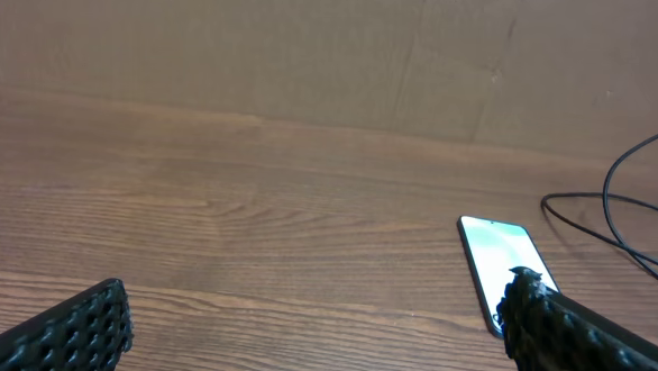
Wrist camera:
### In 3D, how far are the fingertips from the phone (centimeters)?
35

